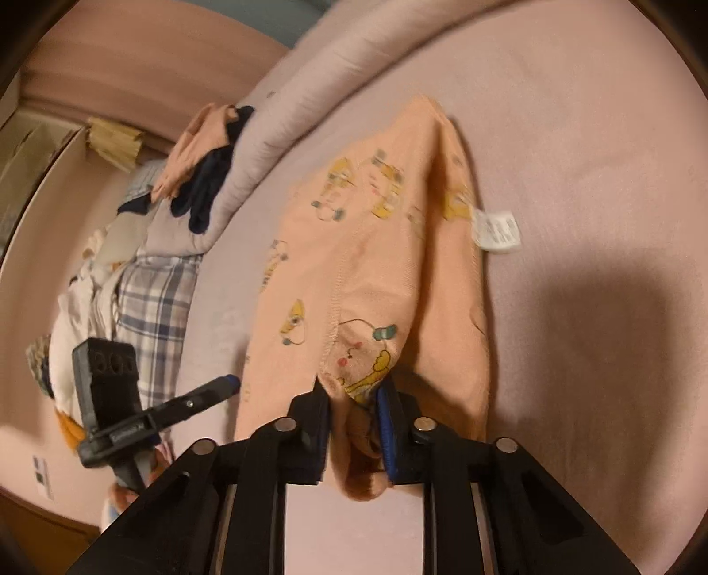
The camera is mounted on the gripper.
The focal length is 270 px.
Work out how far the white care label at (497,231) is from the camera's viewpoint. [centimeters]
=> 10.3 centimeters or so.
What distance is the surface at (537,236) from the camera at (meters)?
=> About 0.089 meters.
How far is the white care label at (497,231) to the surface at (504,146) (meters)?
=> My estimate is 0.053 meters.
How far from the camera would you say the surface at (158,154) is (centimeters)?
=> 99.0 centimeters, roughly.
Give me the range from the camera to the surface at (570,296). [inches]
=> Roughly 2.9 inches.
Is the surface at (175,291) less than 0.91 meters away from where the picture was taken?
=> yes
